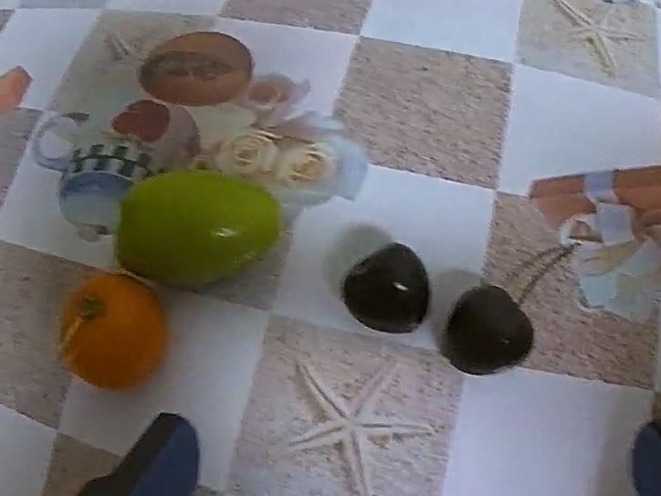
Of the green fruit @ x=184, y=227 and the dark cherry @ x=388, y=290, the more compact one in real life is the dark cherry.
From the camera's view, relative to the dark cherry, the green fruit @ x=184, y=227 is on the left.
To reach the dark cherry, the small orange @ x=114, y=322 would have to move horizontally in the image, toward the right.
Vertical direction of the small orange @ x=114, y=322 from the green fruit @ x=184, y=227 in the frame: down
